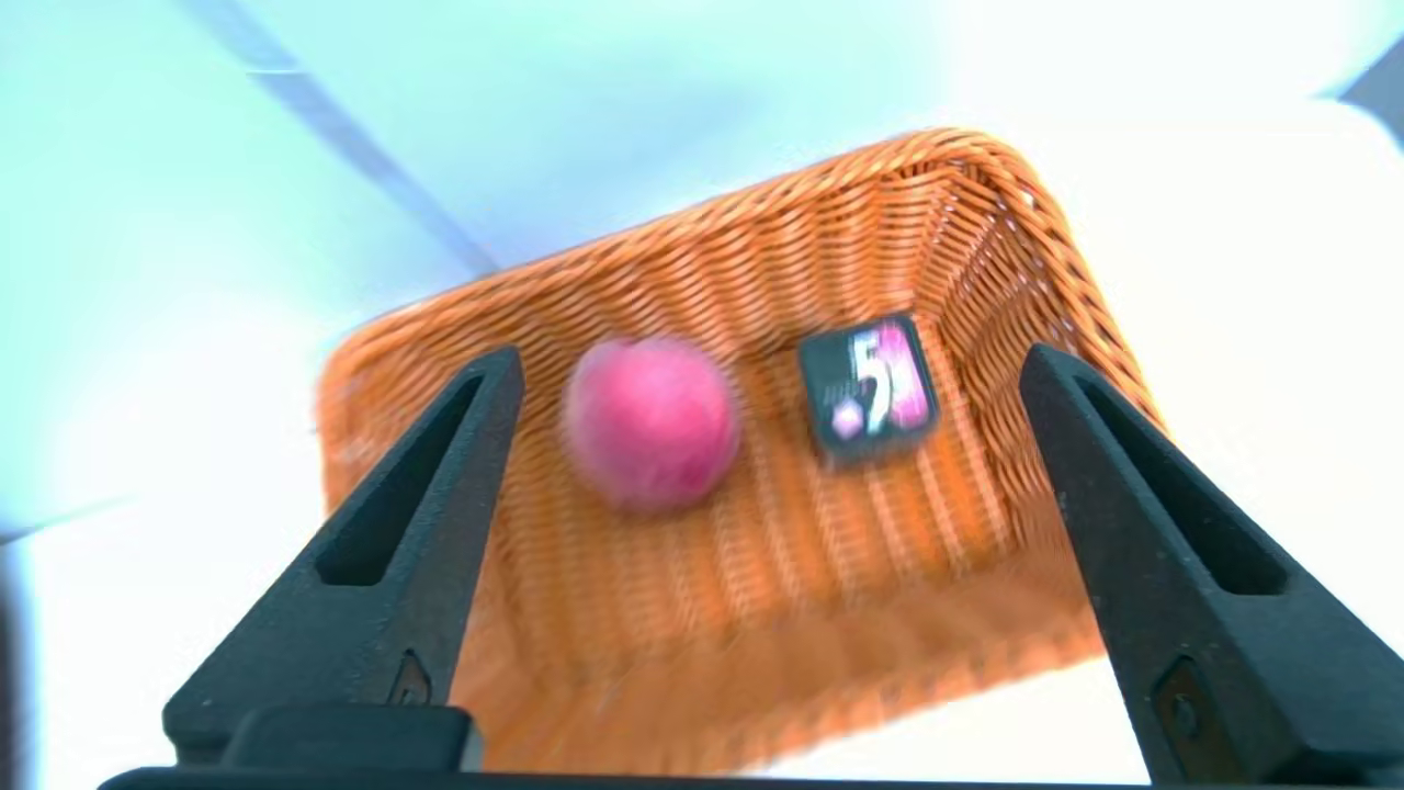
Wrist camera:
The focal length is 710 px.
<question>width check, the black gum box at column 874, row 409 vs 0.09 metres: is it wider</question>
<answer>no</answer>
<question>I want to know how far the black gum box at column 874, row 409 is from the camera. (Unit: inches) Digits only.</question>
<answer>10</answer>
